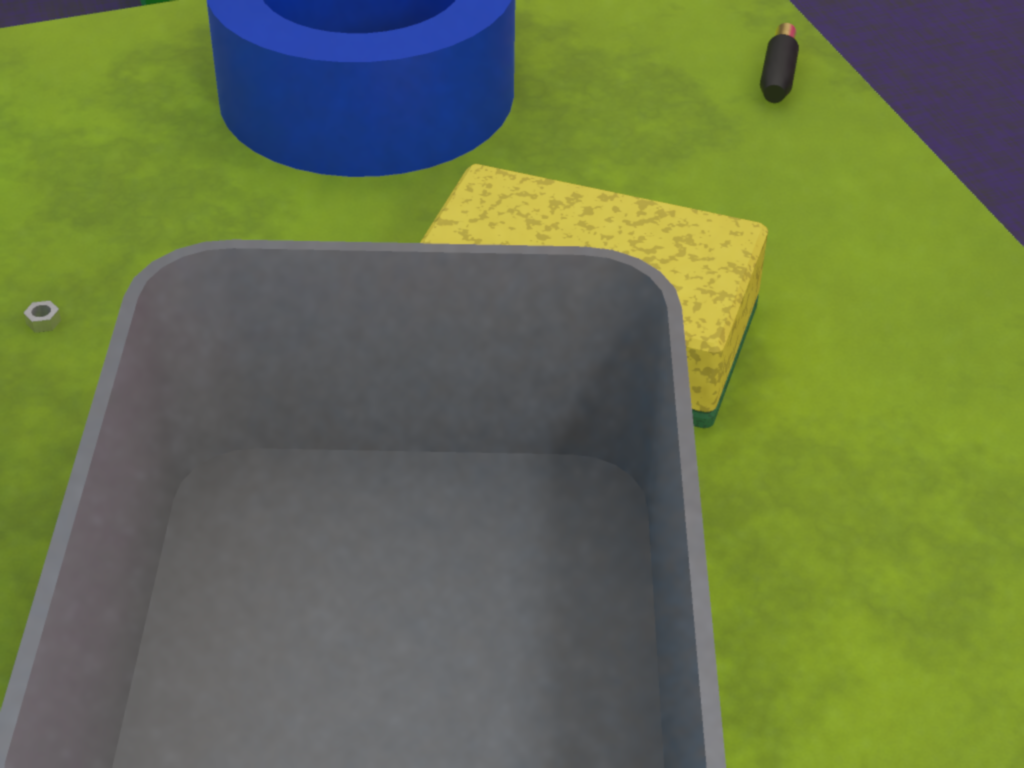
The estimated depth of the plug at (780, 64) from the camera is 25.5in.
The z-distance from the camera to the nut at (42, 316) is 21.6in.
The point at (268, 453) has a depth from the camera of 19.6in.
The point at (168, 301) has a depth from the camera of 17.7in.
